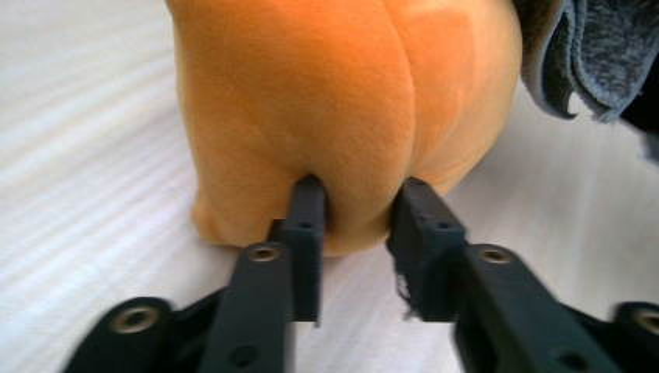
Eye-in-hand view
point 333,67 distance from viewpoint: 7 cm
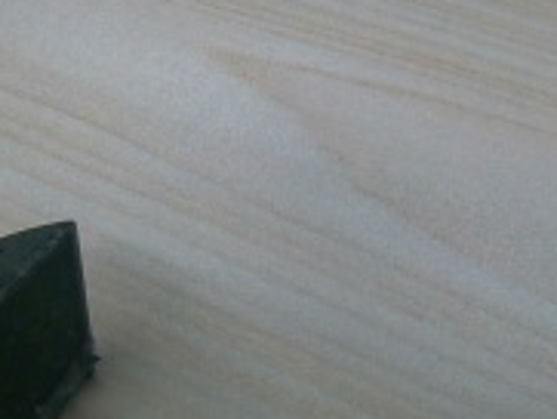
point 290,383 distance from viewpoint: 10 cm
